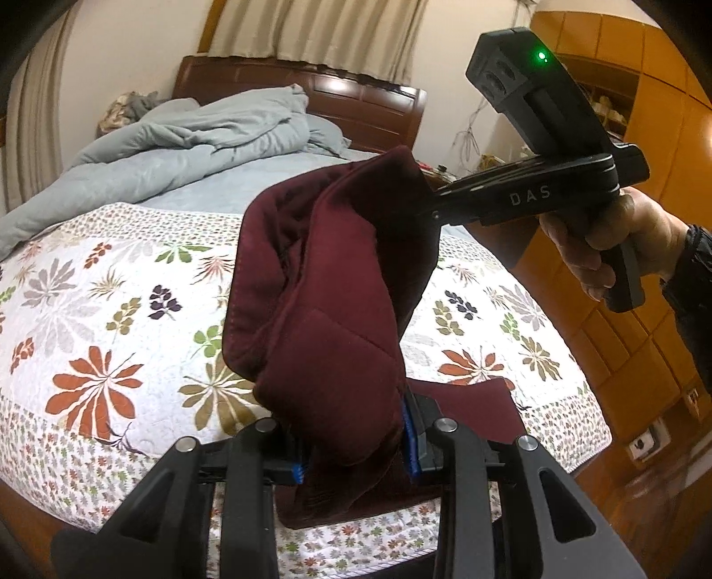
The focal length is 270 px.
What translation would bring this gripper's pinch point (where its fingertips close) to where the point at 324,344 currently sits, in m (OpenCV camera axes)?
(-0.008, -0.024, -0.059)

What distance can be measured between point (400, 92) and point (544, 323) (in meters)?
1.849

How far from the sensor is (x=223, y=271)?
0.497m

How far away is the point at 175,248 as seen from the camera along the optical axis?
0.509 m

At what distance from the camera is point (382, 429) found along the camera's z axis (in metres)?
0.076

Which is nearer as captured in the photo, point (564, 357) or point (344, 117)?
point (564, 357)

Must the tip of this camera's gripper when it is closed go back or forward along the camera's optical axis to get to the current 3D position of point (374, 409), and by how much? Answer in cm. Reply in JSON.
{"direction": "back", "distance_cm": 5.6}

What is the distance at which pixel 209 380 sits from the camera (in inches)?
12.65

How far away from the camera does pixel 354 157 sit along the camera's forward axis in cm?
136.5

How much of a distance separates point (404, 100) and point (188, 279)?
195.7 centimetres

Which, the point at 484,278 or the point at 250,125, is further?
the point at 250,125

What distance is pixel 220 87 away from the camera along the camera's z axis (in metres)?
1.297

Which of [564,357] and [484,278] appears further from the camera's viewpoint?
[484,278]

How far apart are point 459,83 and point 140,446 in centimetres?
258.9

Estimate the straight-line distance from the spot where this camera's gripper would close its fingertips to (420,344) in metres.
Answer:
0.358

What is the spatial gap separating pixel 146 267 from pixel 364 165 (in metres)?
0.542

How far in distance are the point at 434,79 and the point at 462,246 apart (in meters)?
1.716

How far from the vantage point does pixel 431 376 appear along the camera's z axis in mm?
415

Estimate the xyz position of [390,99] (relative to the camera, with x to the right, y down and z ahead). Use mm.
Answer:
(260, -1464, 1576)

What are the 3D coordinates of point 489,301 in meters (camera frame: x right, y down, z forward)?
(0.330, -0.003, 0.615)

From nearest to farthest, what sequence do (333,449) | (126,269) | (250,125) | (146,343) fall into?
(333,449)
(146,343)
(126,269)
(250,125)

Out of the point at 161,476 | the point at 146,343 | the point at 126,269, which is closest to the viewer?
the point at 161,476

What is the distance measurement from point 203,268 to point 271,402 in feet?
1.694

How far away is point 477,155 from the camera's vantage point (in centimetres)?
201.8

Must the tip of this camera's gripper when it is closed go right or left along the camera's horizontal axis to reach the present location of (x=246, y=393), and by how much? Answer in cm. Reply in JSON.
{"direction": "left", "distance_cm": 14.2}

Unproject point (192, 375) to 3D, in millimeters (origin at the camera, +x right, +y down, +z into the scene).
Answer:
(-223, 99, 317)

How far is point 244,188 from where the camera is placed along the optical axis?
0.817 metres
